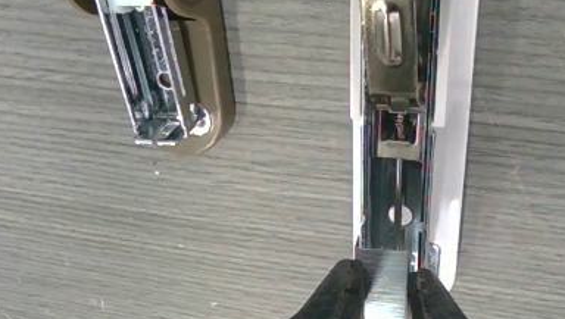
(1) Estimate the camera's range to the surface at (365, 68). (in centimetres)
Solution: 13.1 centimetres
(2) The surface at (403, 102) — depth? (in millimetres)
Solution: 135 millimetres
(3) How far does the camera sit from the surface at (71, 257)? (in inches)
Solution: 9.1 inches
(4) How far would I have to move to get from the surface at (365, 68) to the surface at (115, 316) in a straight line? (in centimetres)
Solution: 14.9 centimetres
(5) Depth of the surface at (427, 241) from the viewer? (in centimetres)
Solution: 15.4 centimetres
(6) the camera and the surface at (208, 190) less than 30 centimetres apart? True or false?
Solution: true
